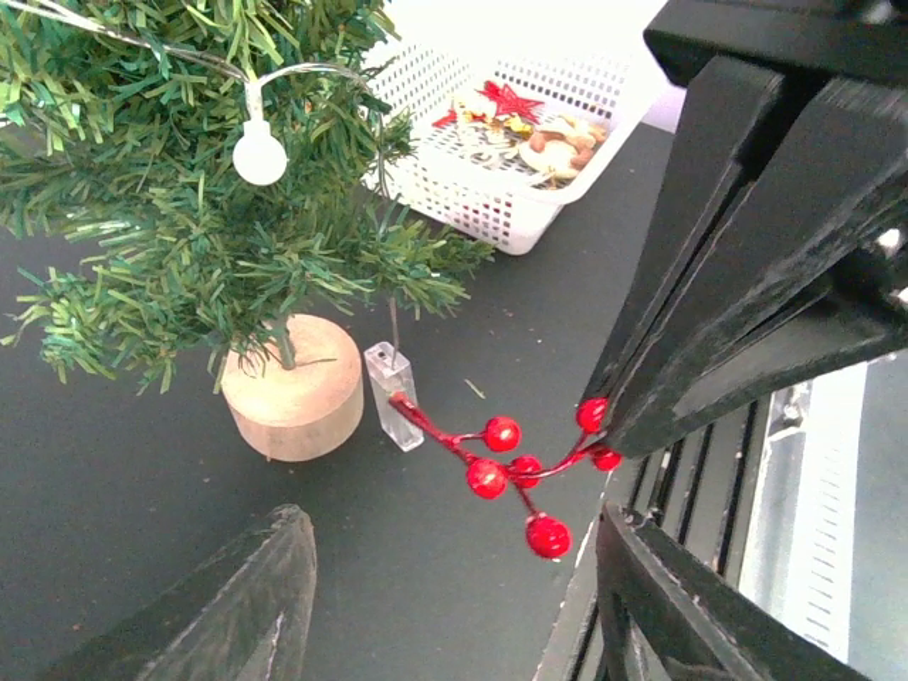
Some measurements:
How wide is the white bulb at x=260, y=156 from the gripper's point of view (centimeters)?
Somewhere near 1.5 cm.
